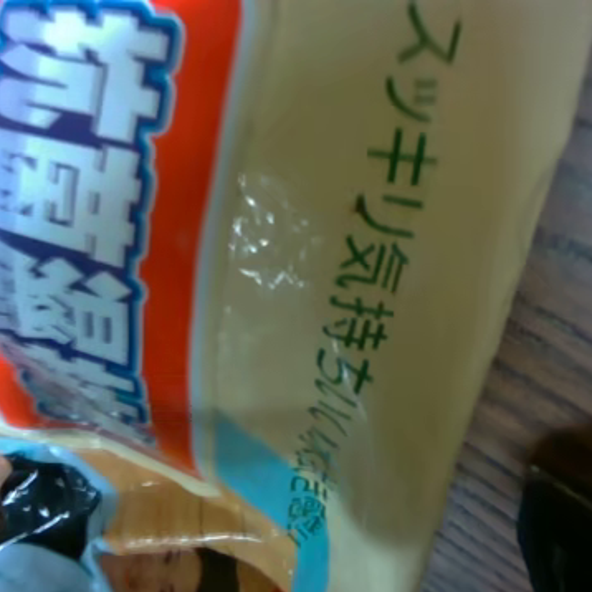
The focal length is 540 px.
To line the gripper up with the glossy packet seen at (192, 200), it should move 0.007 metres left and 0.054 metres up.
The glossy packet seen at (192, 200) has a depth from the camera of 0.065 metres.
